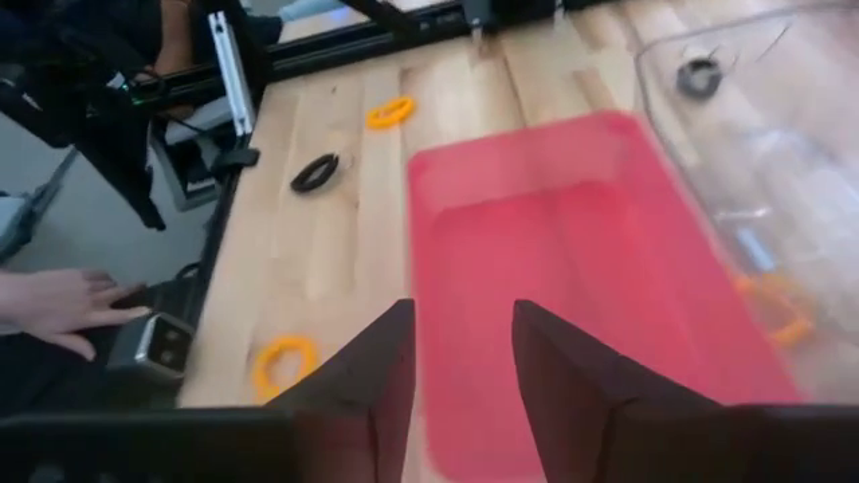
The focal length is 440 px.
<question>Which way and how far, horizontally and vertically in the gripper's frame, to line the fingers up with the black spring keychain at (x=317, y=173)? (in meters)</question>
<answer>Left 0.128 m, down 0.038 m.</answer>
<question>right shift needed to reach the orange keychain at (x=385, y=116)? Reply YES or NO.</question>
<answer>NO.</answer>
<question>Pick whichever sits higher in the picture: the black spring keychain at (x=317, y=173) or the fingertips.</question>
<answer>The black spring keychain at (x=317, y=173).</answer>
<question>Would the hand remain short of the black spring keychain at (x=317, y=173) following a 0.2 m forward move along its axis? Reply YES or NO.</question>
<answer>YES.</answer>
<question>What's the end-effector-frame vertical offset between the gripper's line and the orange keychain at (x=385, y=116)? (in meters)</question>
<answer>Up 0.018 m.</answer>
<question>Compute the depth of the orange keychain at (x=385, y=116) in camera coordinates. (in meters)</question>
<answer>0.507 m.</answer>
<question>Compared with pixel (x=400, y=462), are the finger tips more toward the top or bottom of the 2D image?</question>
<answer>Top.</answer>
